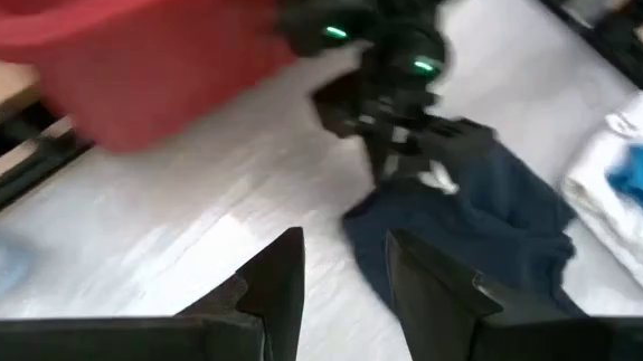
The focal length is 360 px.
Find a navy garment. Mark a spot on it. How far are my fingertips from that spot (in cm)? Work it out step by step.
Where the fingertips would meet: pixel (345, 245), depth ≈ 11.0 cm
Navy garment: pixel (495, 225), depth ≈ 42.9 cm
Ahead = object depth - fingertip depth = 42.9 - 11.0 = 31.9 cm
Right of the fingertips ≈ 20.9 cm
Down from the fingertips ≈ 3.2 cm
Straight-line distance = √(ahead² + right² + down²) = √(31.9² + 20.9² + 3.2²) = 38.3 cm
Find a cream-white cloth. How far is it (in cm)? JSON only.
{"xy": [630, 230], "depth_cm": 45.3}
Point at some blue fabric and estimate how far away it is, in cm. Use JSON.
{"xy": [637, 179], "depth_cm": 44.7}
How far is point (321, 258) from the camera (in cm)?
40.0
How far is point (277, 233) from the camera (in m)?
0.399
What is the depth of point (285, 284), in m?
0.073
